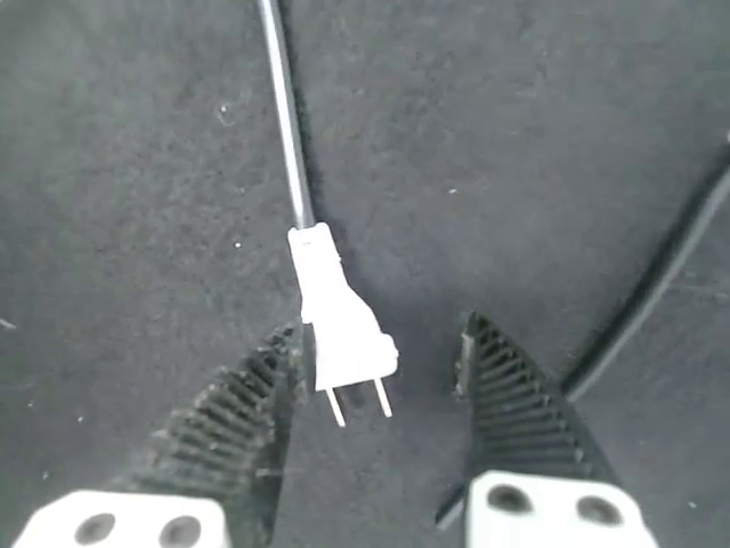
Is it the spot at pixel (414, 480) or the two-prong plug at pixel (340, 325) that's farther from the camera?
the spot at pixel (414, 480)
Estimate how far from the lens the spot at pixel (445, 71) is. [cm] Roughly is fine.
11 centimeters
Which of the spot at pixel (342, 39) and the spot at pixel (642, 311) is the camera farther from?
the spot at pixel (642, 311)
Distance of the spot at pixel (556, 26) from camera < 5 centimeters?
no
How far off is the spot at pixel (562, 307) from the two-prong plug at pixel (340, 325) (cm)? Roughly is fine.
6 centimeters
